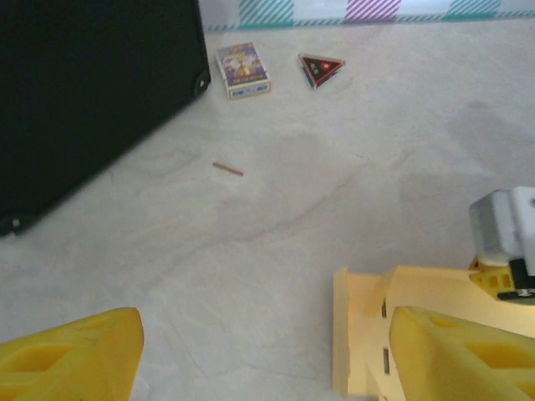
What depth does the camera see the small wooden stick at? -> Depth: 38.5 cm.
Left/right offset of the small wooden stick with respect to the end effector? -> Best guess: 5.5 cm left.
